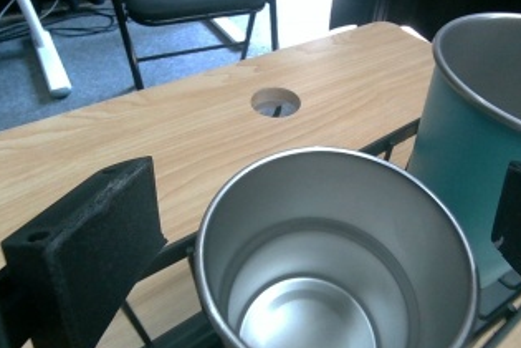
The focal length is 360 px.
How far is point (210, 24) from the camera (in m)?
1.712
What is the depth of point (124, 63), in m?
1.467
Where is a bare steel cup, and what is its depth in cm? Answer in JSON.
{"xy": [331, 254], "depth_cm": 14.9}
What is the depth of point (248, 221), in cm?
12.8
